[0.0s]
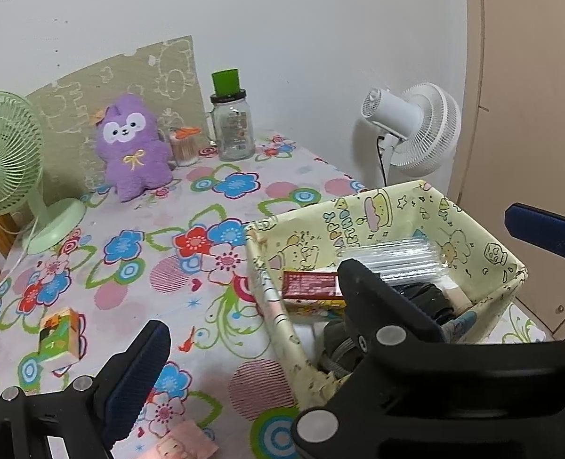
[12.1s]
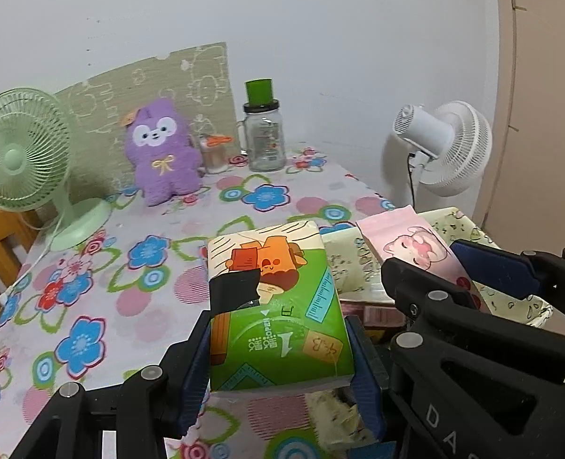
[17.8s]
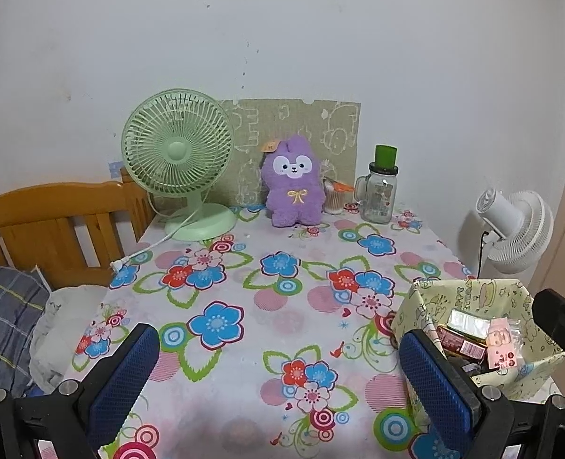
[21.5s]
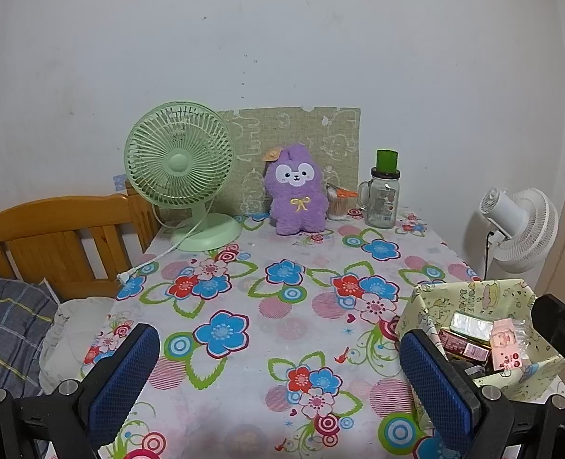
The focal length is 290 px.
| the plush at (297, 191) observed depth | 25.8 inches |
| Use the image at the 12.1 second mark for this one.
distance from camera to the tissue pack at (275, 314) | 4.0 inches |
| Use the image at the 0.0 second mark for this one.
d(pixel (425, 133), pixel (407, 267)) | 22.7 inches |
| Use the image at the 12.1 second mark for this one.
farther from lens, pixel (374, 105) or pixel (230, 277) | pixel (374, 105) |
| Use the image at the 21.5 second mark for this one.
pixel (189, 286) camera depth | 19.9 inches |
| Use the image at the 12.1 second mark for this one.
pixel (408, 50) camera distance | 26.9 inches |
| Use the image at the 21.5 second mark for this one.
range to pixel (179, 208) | 22.1 inches |
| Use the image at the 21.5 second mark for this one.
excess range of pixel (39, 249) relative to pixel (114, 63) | 5.7 inches |
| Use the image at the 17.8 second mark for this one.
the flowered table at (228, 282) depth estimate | 19.1 inches |
